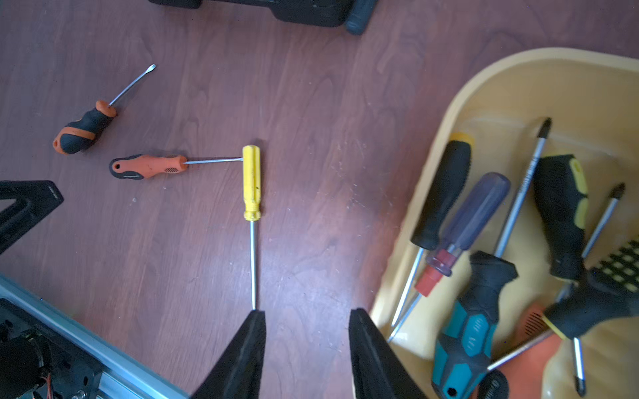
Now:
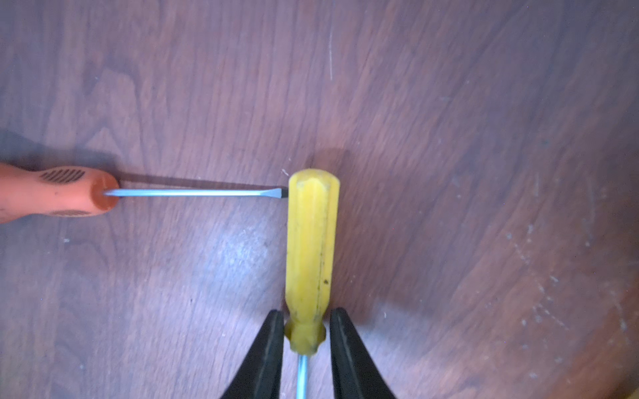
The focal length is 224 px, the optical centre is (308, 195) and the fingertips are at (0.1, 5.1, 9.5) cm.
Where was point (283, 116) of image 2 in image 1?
[246, 130]
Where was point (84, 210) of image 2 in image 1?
[176, 168]
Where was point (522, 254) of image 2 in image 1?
[340, 174]
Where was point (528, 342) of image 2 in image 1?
[352, 218]
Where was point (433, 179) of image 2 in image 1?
[300, 147]
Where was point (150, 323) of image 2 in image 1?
[193, 224]
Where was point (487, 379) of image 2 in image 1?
[338, 240]
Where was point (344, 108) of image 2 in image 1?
[266, 125]
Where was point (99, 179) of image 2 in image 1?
[181, 157]
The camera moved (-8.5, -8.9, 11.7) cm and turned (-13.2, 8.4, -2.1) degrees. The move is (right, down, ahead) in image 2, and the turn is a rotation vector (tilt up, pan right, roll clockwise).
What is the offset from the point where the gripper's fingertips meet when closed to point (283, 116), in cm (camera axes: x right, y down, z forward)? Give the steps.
Match in image 1: (246, 130)
Lens distortion: small
Without the rotation = (246, 130) rotated by (13.2, -8.4, 2.1) degrees = (204, 60)
Shift in x = 204 − 283 = -79 px
Pixels from centre = 204 − 308 = -104 px
Depth = (focal length × move right − pixels from centre × move ahead) ÷ shift = (224 × (-8.5) − (-104) × 11.7) ÷ (-79) = (-1904 − (-1216.8)) ÷ (-79) = -687.2 ÷ (-79) = 8.7 cm
Right of the camera ≈ -1.0 cm
Down from the camera ≈ -2.8 cm
From the fingertips = (right, down, depth) − fingertips = (-1.0, -2.8, 8.7) − (0.1, 5.1, 9.5) = (-1.1, -7.9, -0.8) cm
Between the fingers? no
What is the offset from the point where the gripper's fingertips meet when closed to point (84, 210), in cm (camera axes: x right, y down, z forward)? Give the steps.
Match in image 1: (176, 168)
Lens distortion: small
Without the rotation = (176, 168) rotated by (13.2, -8.4, 2.1) degrees = (119, 100)
Shift in y = 100 − 210 = -110 px
Pixels from centre = 100 − 195 = -95 px
Depth = (focal length × move down − pixels from centre × move ahead) ÷ shift = (224 × (-8.9) − (-95) × 11.7) ÷ (-110) = (-1993.6 − (-1111.5)) ÷ (-110) = -882.1 ÷ (-110) = 8.0 cm
Right of the camera = (x − centre x) × depth ÷ focal length = (84 − 308) × 8.0 ÷ 224 = -8.0 cm
Down from the camera = (y − centre y) × depth ÷ focal length = (210 − 195) × 8.0 ÷ 224 = 0.5 cm
From the fingertips = (right, down, depth) − fingertips = (-8.0, 0.5, 8.0) − (0.1, 5.1, 9.5) = (-8.1, -4.6, -1.5) cm
Between the fingers? no
